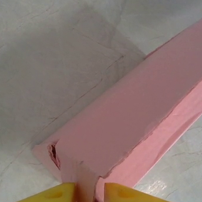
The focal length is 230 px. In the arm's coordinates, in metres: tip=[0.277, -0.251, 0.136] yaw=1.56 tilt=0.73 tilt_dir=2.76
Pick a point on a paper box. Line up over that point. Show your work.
Paper box: pixel (150, 113)
Going straight down, the gripper lands at: (90, 195)
Gap right in the image ≈ 0.021 m
Gap up in the image ≈ 0.032 m
Image right, in the arm's axes = (cos(yaw), sin(yaw)) = (cos(1.56), sin(1.56)) = (0.011, 1.000)
Image up, in the arm's axes = (-sin(yaw), cos(yaw)) = (-1.000, 0.011)
Move = gap right · image right + gap up · image up = 0.021 · (0.011, 1.000) + 0.032 · (-1.000, 0.011) = (-0.032, 0.021) m
New position = tip + move = (0.277, -0.251) + (-0.032, 0.021) = (0.245, -0.230) m
Distance to move = √((-0.032)² + 0.021²) = 0.038 m
Lined up already (within 0.02 m)? 0.038 ≥ 0.02, so no
